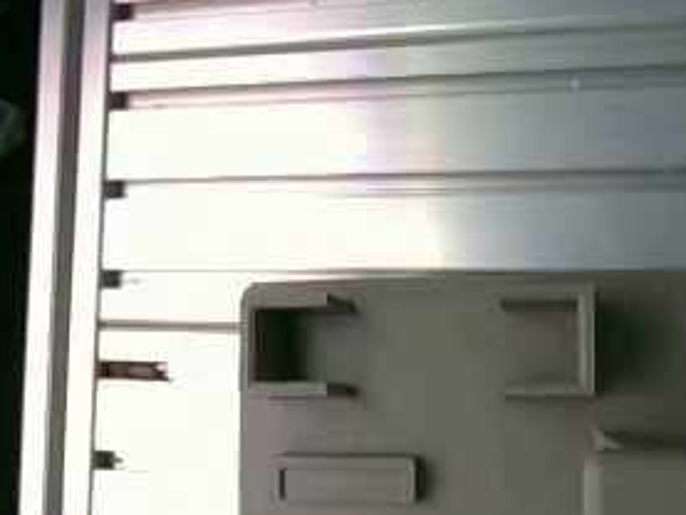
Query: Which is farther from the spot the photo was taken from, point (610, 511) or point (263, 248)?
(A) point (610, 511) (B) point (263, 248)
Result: (B)
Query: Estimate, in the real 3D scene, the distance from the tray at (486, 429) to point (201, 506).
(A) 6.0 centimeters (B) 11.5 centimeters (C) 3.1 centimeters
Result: (B)
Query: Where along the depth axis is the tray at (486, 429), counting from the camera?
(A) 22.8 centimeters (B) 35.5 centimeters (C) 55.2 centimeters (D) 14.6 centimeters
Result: (B)
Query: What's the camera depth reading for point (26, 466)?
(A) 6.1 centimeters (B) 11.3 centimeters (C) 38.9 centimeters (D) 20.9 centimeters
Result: (C)
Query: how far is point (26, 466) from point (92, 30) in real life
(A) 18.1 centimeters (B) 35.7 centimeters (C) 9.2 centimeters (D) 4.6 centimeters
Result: (A)
